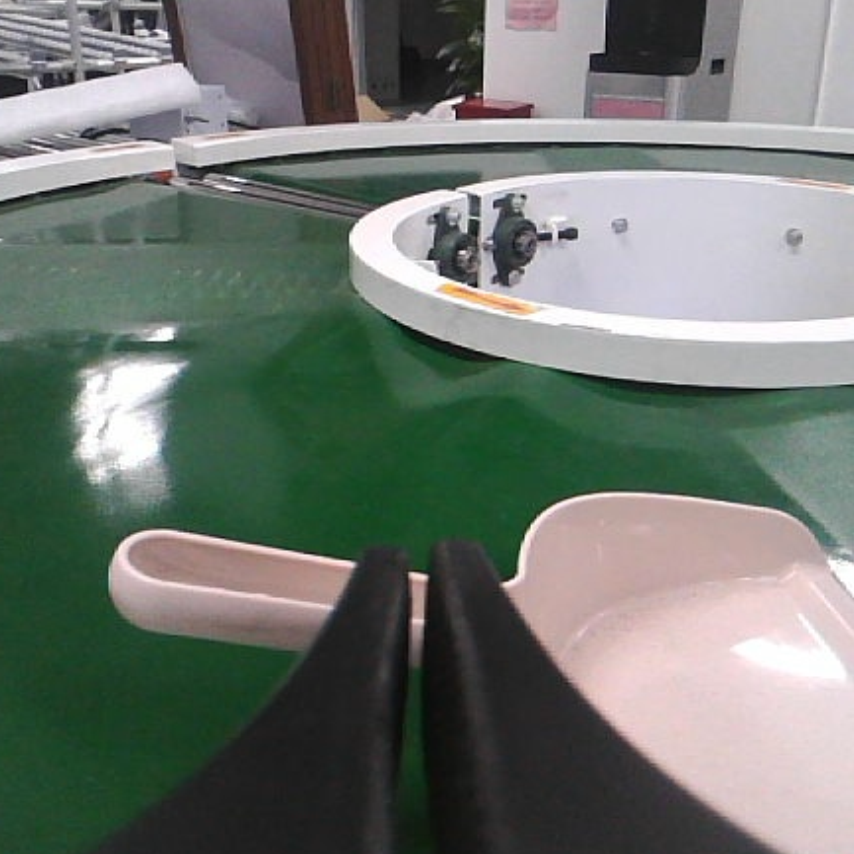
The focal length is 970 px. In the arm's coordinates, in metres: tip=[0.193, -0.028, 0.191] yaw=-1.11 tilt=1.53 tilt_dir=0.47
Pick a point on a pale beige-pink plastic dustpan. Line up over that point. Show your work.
Pale beige-pink plastic dustpan: at (742, 685)
Going straight down, the gripper lands: below the image
Offset right in the image ≈ 0.116 m
Offset up in the image ≈ 0.188 m
Image right, in the arm's axes = (cos(yaw), sin(yaw)) = (cos(-1.11), sin(-1.11)) = (0.445, -0.896)
Image up, in the arm's axes = (-sin(yaw), cos(yaw)) = (0.896, 0.445)
Move = offset right · image right + offset up · image up = 0.116 · (0.445, -0.896) + 0.188 · (0.896, 0.445) = (0.220, -0.020) m
New position = tip + move = (0.193, -0.028) + (0.220, -0.020) = (0.413, -0.048) m
Distance to move = √(0.220² + (-0.020)²) = 0.221 m
Already lined up (within 0.02 m)? 0.221 ≥ 0.02, so no
